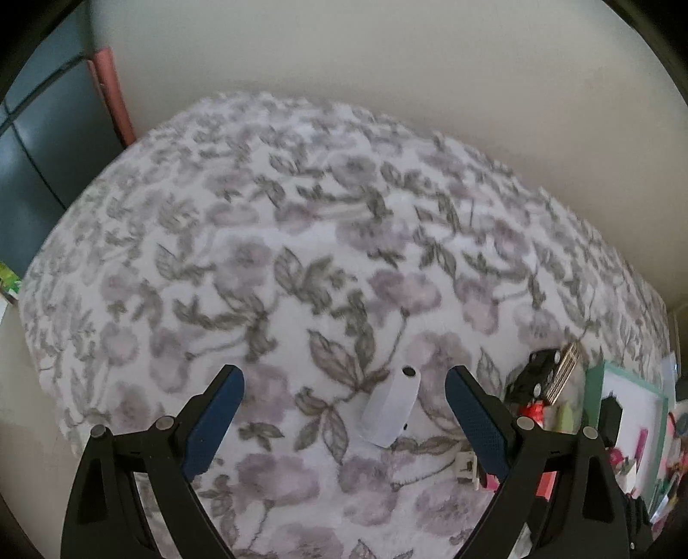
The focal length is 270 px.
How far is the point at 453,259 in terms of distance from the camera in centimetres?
25.6

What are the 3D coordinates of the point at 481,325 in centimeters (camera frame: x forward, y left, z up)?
(22.5, -13.1, -2.8)

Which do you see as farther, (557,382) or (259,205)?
(259,205)

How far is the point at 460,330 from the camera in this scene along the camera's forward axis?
0.731ft

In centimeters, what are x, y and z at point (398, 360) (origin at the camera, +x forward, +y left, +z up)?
(21.0, -4.6, -5.3)

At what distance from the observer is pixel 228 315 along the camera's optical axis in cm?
22.0

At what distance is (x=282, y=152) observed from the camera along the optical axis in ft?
1.086

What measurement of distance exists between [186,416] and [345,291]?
17.9cm

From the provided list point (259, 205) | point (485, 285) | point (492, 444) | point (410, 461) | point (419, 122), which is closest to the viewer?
point (492, 444)

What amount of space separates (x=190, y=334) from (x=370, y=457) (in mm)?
185

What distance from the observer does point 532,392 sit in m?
0.166

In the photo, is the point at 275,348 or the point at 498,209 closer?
the point at 275,348

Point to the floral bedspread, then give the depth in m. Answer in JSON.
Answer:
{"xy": [301, 267], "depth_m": 0.243}

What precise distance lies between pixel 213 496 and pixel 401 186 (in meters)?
0.380

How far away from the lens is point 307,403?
19.1cm

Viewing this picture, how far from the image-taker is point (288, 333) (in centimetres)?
21.6

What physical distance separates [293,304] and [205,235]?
0.135 m

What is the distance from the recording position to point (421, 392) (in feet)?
0.650

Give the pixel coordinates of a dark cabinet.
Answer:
[39, 142]
